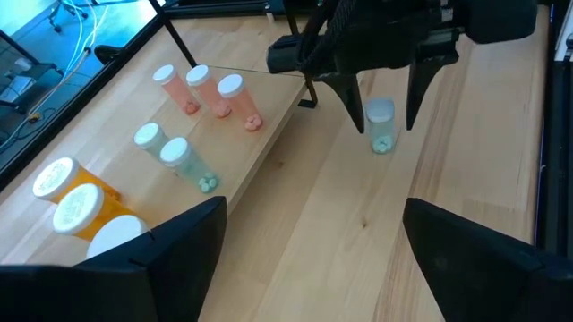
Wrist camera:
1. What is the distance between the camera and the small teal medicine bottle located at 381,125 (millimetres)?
273 mm.
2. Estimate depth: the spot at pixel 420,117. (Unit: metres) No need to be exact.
Close to 0.33 m.
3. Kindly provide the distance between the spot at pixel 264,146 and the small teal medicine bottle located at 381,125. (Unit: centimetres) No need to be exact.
It comes to 12 cm.
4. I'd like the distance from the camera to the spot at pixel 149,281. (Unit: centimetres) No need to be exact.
That's 6 cm.
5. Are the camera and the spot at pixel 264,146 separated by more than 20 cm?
Yes.
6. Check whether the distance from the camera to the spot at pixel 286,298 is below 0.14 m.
No.
